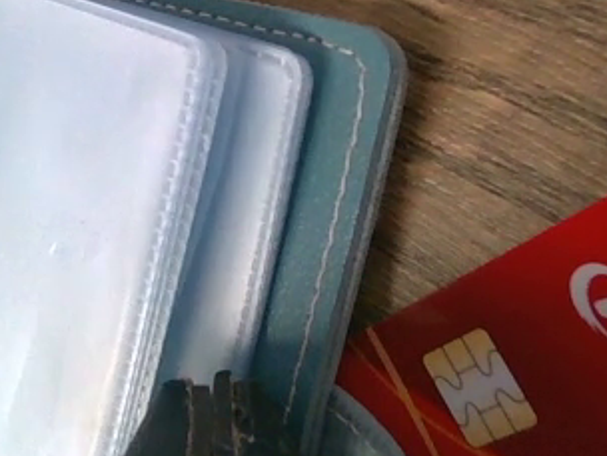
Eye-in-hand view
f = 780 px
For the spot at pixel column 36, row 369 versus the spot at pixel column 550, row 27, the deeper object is the spot at pixel column 36, row 369.
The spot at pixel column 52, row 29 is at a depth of 98 mm.
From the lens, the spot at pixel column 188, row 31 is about 86 mm away.
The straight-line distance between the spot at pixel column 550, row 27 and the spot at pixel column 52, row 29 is 60 mm.
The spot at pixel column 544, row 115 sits 83 mm from the camera.
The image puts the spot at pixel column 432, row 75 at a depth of 88 mm.
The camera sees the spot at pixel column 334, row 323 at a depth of 90 mm.
